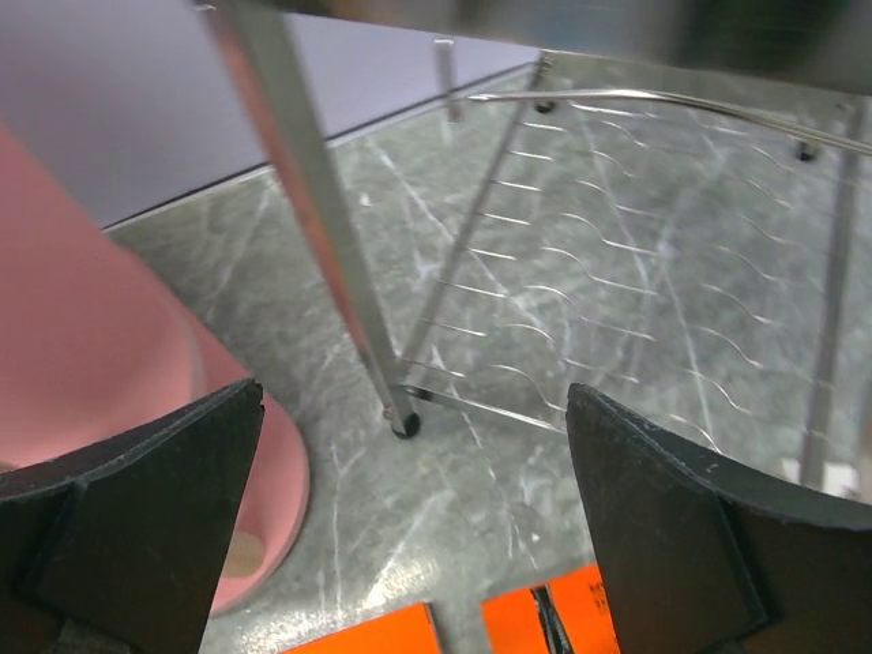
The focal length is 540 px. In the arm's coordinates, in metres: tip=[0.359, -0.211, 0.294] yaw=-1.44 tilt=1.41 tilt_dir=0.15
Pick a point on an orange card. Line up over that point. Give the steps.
Orange card: at (401, 632)
Where the gripper would land: (457, 545)
Error right in the picture ≈ -0.037 m
Error up in the picture ≈ -0.058 m
Picture right, in the arm's axes = (cos(yaw), sin(yaw)) = (cos(-1.44), sin(-1.44)) = (0.130, -0.991)
Picture up, in the arm's axes = (-sin(yaw), cos(yaw)) = (0.991, 0.130)
Move = error right × picture right + error up × picture up = -0.037 × (0.130, -0.991) + (-0.058) × (0.991, 0.130) = (-0.062, 0.029) m
New position = tip + move = (0.359, -0.211) + (-0.062, 0.029) = (0.297, -0.182) m
Distance to move = √((-0.062)² + 0.029²) = 0.068 m
Lined up to begin with (within 0.02 m)? 0.068 ≥ 0.02, so no
